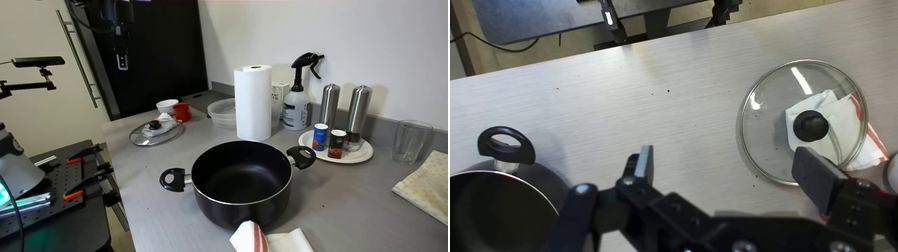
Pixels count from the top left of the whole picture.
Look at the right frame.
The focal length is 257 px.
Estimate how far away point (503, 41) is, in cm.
44.0
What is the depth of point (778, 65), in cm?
50.2
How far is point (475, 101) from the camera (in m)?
0.464
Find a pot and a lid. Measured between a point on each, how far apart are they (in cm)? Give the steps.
Pot: pixel (499, 210), depth ≈ 48.5 cm
Lid: pixel (810, 126), depth ≈ 48.4 cm
Gap across the image ≈ 60.8 cm
Depth gap = 48.5 - 48.4 = 0.1 cm
Straight-line distance = sqrt(gap across the image^2 + depth gap^2) = sqrt(60.8^2 + 0.1^2) = 60.8 cm
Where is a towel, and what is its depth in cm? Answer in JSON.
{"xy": [868, 153], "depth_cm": 53.0}
